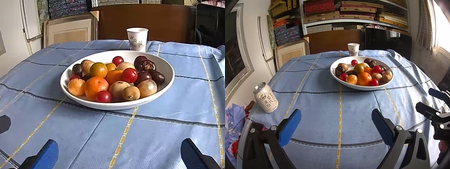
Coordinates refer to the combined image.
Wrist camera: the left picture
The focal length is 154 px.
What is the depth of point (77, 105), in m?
0.306
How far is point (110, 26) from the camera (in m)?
1.305
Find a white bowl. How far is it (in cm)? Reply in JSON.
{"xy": [165, 67], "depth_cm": 35.7}
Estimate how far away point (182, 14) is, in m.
1.065
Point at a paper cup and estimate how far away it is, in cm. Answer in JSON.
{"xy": [137, 39], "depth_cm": 48.1}
